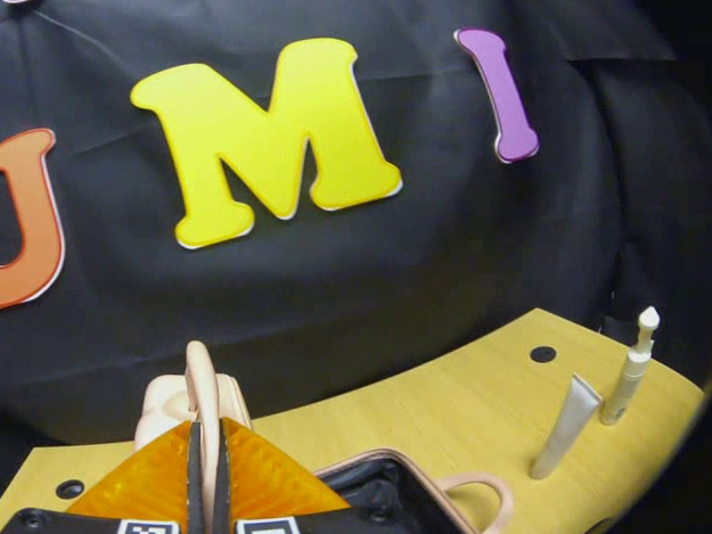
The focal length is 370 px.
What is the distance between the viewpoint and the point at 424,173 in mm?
599

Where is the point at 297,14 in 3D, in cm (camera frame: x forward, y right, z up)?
(46.6, -4.2, 47.6)

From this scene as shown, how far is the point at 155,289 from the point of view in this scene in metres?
0.46

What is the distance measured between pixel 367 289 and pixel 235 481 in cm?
51.4

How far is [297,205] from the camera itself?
1.707 feet

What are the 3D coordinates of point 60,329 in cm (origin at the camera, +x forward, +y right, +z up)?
(40.2, -43.3, -11.5)

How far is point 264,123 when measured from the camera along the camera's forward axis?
477 mm

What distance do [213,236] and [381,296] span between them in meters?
0.30

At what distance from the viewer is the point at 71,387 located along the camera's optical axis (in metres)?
0.42

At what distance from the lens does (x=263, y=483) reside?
3.37 inches

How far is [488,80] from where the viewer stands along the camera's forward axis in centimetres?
62.4

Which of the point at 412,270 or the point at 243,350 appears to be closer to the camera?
the point at 243,350

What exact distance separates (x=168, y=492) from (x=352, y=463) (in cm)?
35.5

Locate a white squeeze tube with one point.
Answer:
(565,426)

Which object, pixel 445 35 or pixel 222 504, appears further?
pixel 445 35

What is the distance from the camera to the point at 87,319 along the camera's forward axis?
418 mm

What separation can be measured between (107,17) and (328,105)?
15.60 inches

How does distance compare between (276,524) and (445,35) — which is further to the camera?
(445,35)
